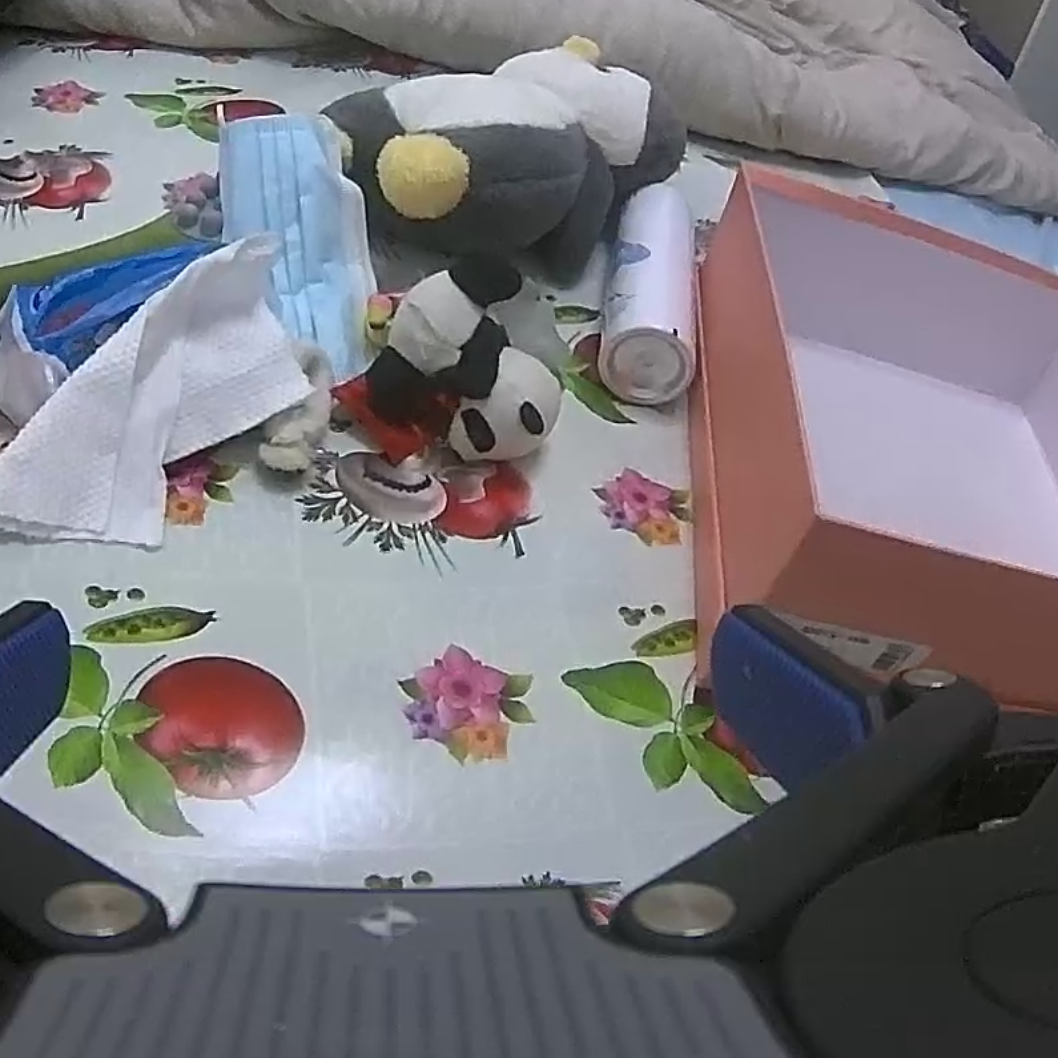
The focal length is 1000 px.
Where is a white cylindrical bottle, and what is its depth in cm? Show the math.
Pixel: (650, 306)
Endpoints: (604, 296), (694, 296)
Span in pixels = 694 - 604 = 90 px
Actual span ≈ 5.9 cm
Depth = focal length × actual span / span in pixels = 1000 × 5.9 / 90 = 65.6 cm
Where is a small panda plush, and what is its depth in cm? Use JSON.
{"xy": [477, 373], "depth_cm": 53.3}
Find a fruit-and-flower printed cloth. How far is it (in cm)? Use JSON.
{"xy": [317, 599], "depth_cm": 46.3}
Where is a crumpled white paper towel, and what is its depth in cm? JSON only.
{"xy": [144, 413], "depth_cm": 48.9}
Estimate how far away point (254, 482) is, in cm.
51.5
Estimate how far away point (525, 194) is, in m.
0.617
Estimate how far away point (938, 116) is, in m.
0.980
